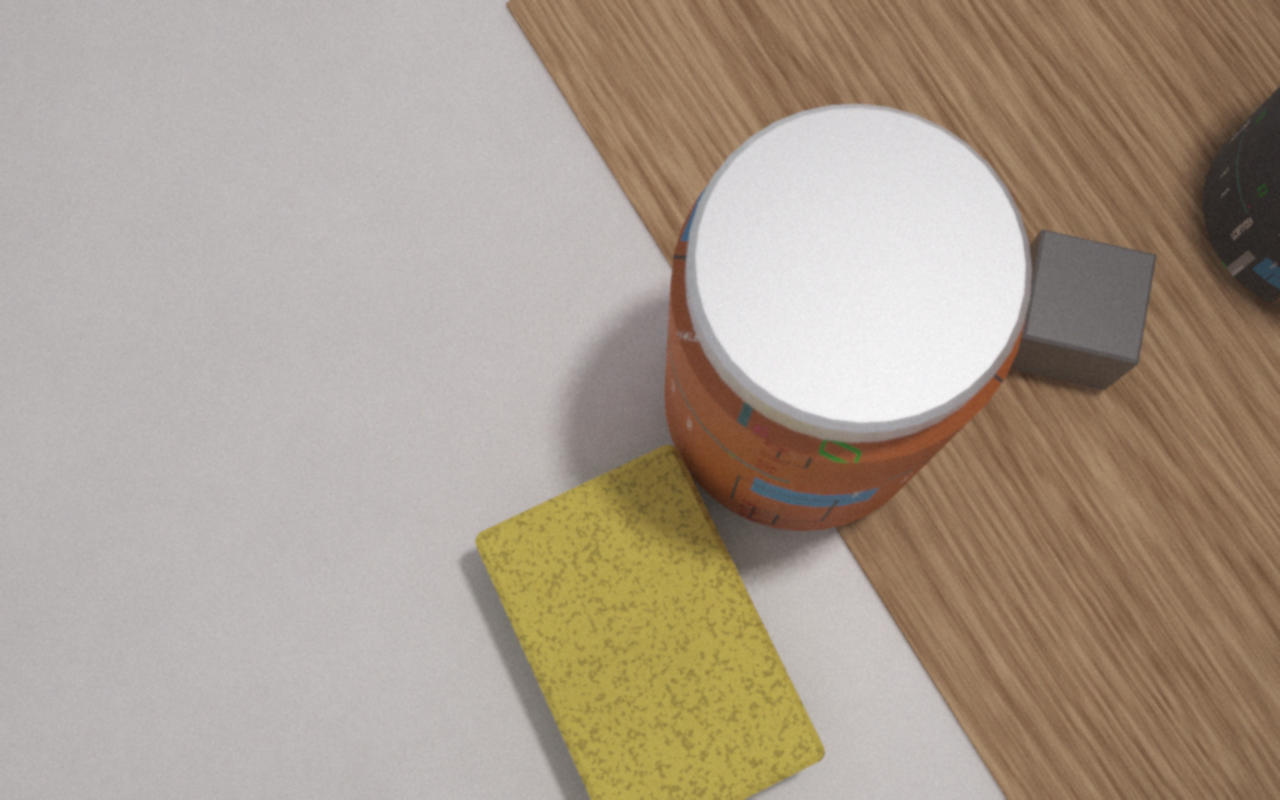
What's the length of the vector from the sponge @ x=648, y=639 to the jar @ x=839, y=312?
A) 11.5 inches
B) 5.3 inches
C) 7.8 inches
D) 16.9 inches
B) 5.3 inches

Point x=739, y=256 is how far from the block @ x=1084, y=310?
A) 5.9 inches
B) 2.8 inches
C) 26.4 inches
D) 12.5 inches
A) 5.9 inches

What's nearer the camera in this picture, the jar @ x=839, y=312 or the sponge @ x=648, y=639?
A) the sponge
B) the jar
B) the jar

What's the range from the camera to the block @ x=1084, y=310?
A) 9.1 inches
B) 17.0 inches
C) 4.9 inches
B) 17.0 inches

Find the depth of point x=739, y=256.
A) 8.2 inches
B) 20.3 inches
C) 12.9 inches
C) 12.9 inches

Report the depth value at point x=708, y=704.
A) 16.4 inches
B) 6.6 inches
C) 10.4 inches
A) 16.4 inches

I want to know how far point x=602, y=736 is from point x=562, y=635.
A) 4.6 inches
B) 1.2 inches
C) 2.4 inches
B) 1.2 inches

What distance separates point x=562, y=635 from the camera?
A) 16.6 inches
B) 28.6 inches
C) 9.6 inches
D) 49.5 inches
A) 16.6 inches

